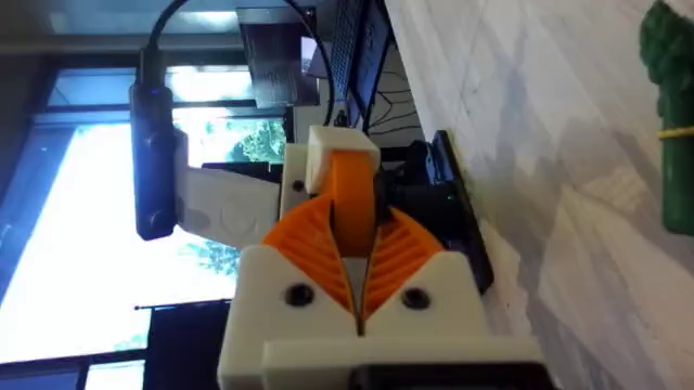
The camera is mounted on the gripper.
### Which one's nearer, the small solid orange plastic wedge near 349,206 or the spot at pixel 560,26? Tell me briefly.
The small solid orange plastic wedge near 349,206.

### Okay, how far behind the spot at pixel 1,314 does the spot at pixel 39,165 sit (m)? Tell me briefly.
Around 0.53 meters, I think.

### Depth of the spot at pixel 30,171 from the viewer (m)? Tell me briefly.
I'd estimate 2.64 meters.

